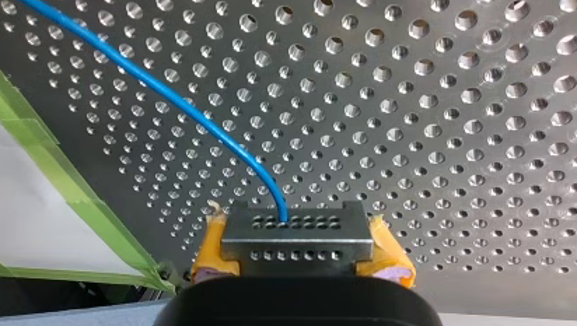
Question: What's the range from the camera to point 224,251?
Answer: The depth is 0.113 m.

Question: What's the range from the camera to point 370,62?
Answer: The depth is 0.214 m.

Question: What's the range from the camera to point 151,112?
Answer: The depth is 0.277 m.

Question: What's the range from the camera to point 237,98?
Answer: The depth is 0.252 m.

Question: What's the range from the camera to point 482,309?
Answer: The depth is 0.340 m.

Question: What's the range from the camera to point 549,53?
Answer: The depth is 0.189 m.

